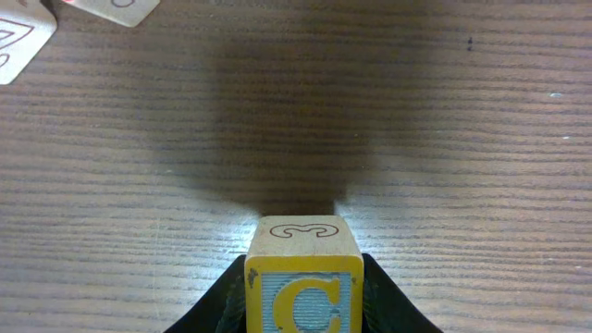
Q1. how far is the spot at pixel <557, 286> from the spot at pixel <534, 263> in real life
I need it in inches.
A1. 0.7 inches

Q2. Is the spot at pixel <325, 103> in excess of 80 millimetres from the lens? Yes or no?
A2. Yes

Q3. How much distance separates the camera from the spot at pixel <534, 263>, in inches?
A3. 5.0 inches

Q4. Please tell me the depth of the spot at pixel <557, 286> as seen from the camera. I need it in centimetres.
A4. 13.0 centimetres

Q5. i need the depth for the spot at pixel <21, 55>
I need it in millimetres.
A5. 97 millimetres

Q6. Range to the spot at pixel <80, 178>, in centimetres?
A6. 11.1 centimetres

